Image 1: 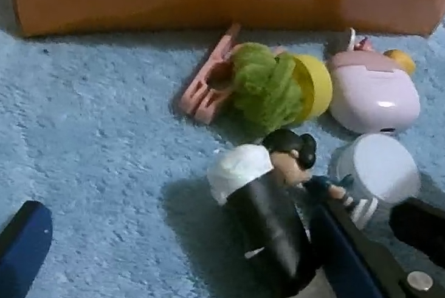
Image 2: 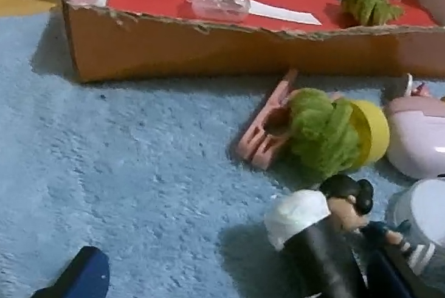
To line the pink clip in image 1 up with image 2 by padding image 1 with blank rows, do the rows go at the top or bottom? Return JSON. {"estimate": "top"}
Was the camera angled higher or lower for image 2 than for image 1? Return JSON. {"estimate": "higher"}
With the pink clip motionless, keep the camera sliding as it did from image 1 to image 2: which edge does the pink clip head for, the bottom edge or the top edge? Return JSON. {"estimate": "the bottom edge"}
